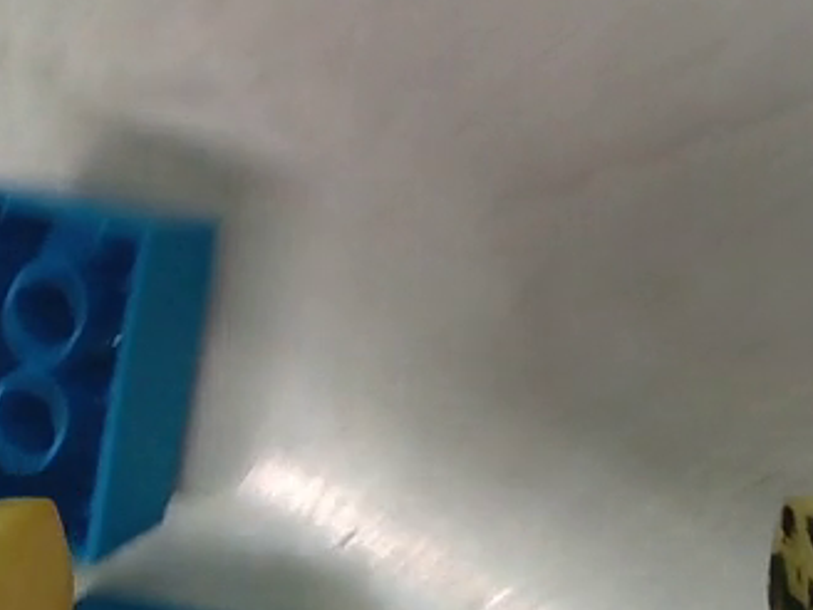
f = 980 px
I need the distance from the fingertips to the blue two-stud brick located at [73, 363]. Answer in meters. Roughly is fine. About 0.07 m
